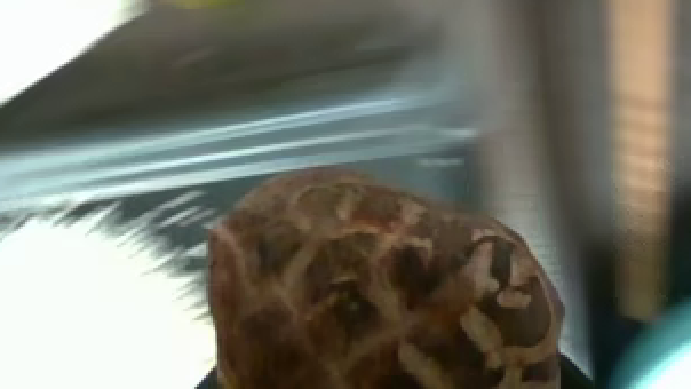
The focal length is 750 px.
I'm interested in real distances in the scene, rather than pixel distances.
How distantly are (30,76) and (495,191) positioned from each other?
15.6 centimetres

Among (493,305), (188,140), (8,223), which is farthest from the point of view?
(8,223)

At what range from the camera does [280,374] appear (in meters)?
0.072

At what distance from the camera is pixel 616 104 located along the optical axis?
22.4 centimetres

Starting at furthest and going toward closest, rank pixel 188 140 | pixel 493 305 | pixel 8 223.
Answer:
pixel 8 223 > pixel 188 140 > pixel 493 305

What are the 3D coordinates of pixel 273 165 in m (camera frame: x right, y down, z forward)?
(-0.024, -0.010, 0.251)

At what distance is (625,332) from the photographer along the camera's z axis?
242 mm

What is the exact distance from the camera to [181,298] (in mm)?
269

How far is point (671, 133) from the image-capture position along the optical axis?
0.223m

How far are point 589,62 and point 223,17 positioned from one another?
118 millimetres

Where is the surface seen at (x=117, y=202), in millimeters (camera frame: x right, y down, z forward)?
(-78, 2, 264)

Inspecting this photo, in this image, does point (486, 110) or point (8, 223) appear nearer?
point (486, 110)

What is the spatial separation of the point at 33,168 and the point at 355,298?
0.741 ft

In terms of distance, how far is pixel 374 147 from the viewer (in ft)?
0.796

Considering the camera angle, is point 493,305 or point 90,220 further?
point 90,220

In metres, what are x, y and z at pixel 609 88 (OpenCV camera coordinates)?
(0.082, -0.033, 0.223)

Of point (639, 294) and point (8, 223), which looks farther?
point (8, 223)

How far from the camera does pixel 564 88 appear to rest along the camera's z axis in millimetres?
225

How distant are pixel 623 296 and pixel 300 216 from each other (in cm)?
19.0

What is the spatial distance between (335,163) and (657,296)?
0.113m

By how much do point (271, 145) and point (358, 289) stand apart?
18.2 centimetres

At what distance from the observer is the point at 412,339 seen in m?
0.070

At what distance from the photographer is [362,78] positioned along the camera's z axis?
0.780 feet
